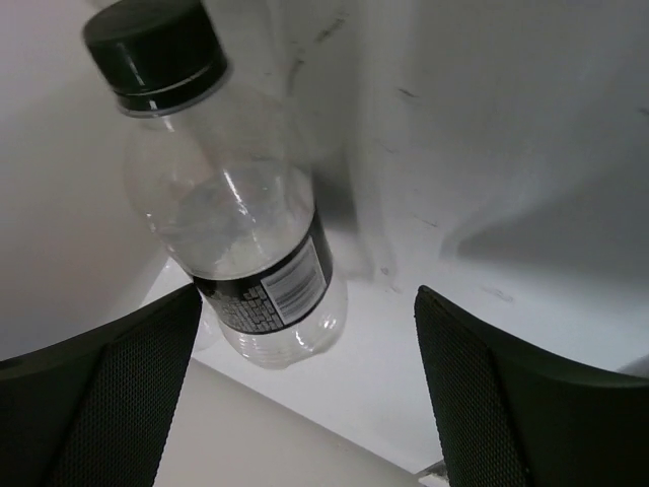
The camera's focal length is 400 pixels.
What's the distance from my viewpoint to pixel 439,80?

It's roughly 0.097 m from the lens.

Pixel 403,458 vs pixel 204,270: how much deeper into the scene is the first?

Depth difference is 0.546 m.

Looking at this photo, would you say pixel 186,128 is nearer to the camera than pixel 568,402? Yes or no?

No.

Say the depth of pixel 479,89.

0.095 m from the camera.

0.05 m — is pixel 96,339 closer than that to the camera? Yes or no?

No.

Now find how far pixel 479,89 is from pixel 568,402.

Just about 0.071 m.

